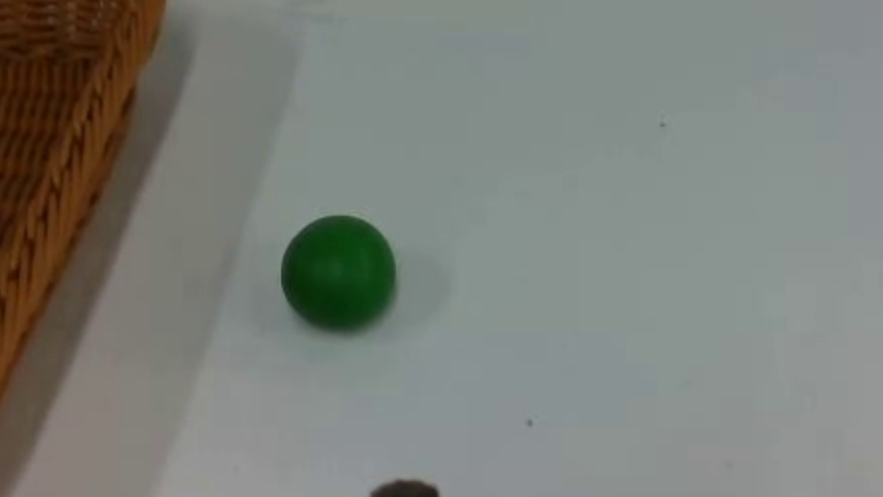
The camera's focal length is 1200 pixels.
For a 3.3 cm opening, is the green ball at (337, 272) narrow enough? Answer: No
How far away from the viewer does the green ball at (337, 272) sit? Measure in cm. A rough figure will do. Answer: Roughly 45 cm
